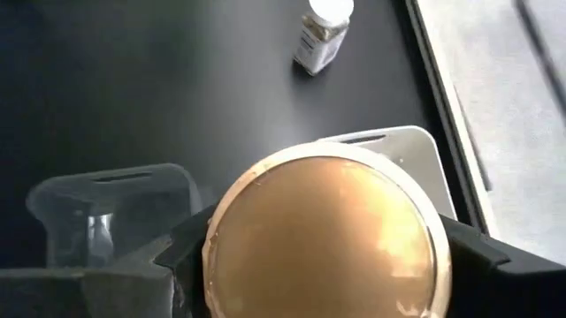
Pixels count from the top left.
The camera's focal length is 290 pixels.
The estimated depth of the spot at pixel column 400, row 177 from the camera is 0.067 metres.
The estimated depth of the spot at pixel column 505, row 30 from the camera is 0.936 metres.
The estimated depth of the spot at pixel column 314, row 266 from the camera is 0.064 metres.
The estimated depth of the spot at pixel column 174, row 232 from the camera is 0.075 metres.
The estimated depth of the spot at pixel column 79, row 19 from the camera is 0.371 metres.
The estimated depth of the spot at pixel column 296, row 22 from the camera is 0.405 metres.
Between the spot at pixel column 314, row 266 and the spot at pixel column 79, row 19, the distance is 0.464 metres.
The direct distance between the spot at pixel column 400, row 177 and the spot at pixel column 239, row 277 works out to 0.045 metres.
